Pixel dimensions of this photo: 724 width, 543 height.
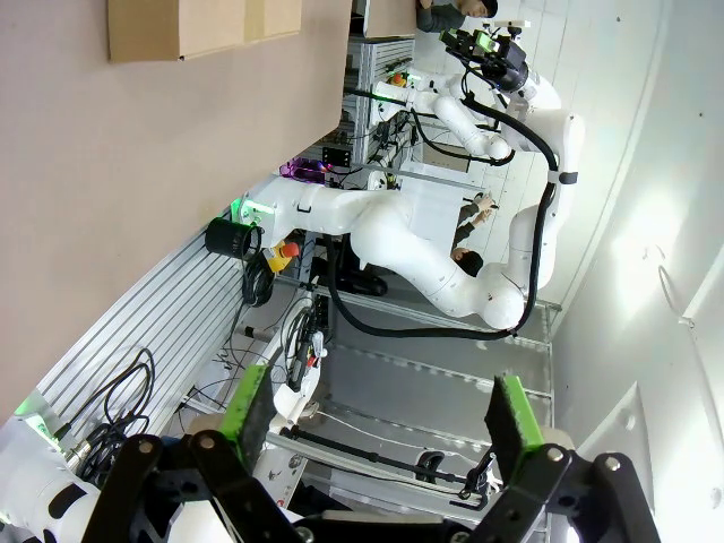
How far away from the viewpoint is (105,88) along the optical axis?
33.9 centimetres

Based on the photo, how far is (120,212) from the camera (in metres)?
0.412

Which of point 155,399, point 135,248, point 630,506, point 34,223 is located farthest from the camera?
point 155,399

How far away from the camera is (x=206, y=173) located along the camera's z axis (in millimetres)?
581

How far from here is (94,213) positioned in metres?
0.372

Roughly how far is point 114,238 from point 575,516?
490 millimetres

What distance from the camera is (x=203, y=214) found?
59.2 centimetres

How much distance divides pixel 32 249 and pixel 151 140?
0.213m

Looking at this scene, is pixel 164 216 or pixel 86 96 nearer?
pixel 86 96

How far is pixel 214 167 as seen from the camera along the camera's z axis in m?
0.598

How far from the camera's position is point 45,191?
0.300 metres

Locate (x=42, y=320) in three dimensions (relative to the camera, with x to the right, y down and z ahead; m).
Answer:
(-0.330, 0.028, 0.318)

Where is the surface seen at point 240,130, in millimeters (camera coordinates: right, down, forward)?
(-224, -279, 643)

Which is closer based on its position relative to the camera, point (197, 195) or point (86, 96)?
point (86, 96)

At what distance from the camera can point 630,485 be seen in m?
0.081

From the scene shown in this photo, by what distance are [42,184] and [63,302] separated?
125 mm

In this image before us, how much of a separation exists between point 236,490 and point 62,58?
43.0cm

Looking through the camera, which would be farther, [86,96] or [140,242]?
[140,242]

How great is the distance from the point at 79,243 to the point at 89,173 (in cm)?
7.6

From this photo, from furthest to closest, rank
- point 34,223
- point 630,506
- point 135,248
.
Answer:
point 135,248 > point 34,223 > point 630,506

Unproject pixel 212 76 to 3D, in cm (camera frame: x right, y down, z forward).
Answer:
(-23.6, -32.2, 52.0)

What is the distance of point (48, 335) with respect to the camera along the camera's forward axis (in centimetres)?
32.6

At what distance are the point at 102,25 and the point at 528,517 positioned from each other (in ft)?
1.694
